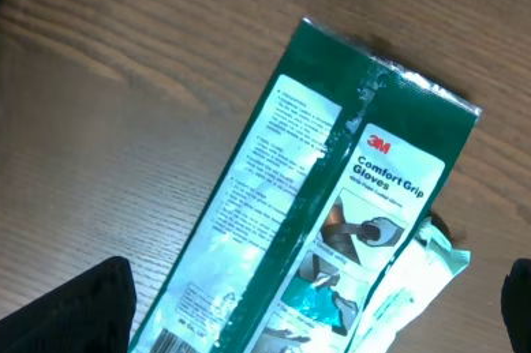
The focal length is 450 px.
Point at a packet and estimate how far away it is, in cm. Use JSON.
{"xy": [356, 132], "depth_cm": 29.9}
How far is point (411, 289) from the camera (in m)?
0.306
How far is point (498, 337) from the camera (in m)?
0.339
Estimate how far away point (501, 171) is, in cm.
33.3
